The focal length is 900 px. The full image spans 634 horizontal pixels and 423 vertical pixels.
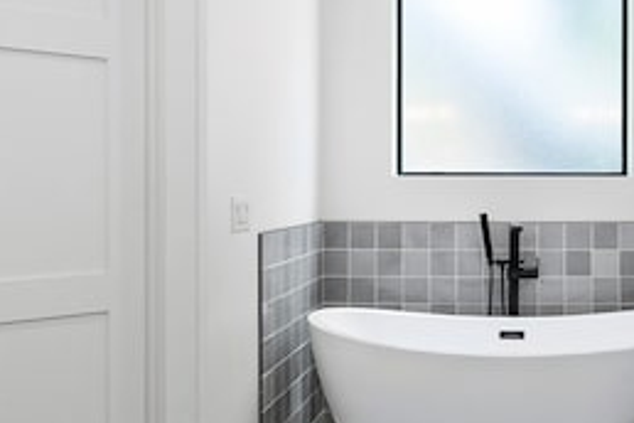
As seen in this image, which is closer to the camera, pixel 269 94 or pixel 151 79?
pixel 151 79

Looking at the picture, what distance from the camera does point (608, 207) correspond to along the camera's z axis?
143 inches

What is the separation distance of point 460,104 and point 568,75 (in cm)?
49

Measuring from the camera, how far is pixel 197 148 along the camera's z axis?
249cm

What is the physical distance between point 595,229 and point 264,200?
144 cm

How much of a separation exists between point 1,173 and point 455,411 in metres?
1.45

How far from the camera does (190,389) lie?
254 cm

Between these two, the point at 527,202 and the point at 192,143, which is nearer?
the point at 192,143

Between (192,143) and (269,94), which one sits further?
(269,94)

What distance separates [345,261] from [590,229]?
1.03 m

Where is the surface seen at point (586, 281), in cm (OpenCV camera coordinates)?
(111, 30, 364)

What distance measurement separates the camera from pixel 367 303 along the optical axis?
12.6 feet

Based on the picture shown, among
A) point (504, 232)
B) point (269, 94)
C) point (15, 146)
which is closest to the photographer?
point (15, 146)

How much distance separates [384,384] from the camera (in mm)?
2898

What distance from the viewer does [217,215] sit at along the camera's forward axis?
2657 millimetres

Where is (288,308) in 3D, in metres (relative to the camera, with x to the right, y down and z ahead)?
(-0.09, 0.34, 3.36)

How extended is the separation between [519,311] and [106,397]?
1775 millimetres

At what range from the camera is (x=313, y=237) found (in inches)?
146

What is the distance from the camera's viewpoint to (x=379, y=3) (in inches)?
148

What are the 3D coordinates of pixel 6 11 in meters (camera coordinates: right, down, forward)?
(-0.71, -0.48, 2.27)

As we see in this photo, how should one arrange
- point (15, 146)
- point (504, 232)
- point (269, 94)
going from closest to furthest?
point (15, 146) → point (269, 94) → point (504, 232)

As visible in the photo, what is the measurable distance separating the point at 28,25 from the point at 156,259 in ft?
2.17

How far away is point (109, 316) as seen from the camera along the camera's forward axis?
2.49 meters
